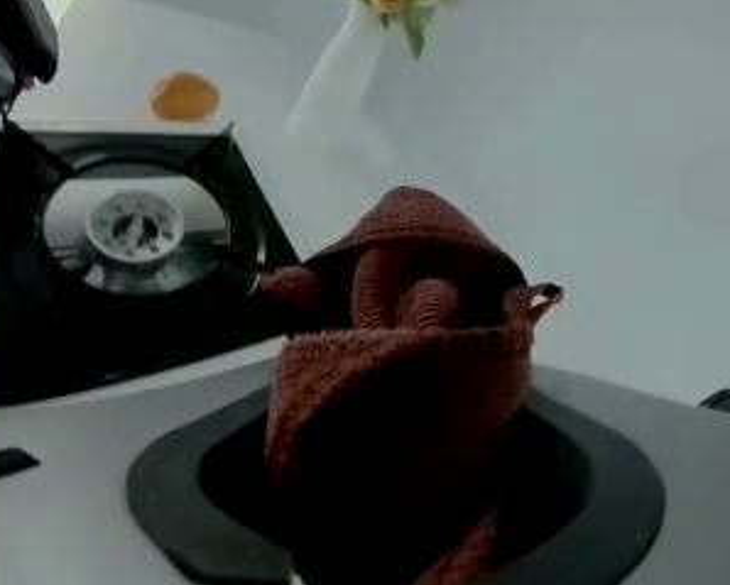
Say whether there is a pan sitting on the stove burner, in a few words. No, there isn't one.
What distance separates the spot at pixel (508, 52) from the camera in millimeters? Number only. 874
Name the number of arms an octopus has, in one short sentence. An octopus has eight arms.
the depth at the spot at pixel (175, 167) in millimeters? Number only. 281
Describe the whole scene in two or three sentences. A dark reddish-brown textured cloth is bunched up in front of the camera, over a dark, rounded recess in a grey surface. To the left is a black stove with a round burner, and an orange-brown, egg-like object lies on the white surface behind it. A white vase-like object with some greenery and an orange bloom stands at the top.
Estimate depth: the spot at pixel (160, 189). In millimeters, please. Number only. 269
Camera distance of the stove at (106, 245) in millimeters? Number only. 222
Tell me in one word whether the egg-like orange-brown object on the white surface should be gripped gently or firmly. Gently
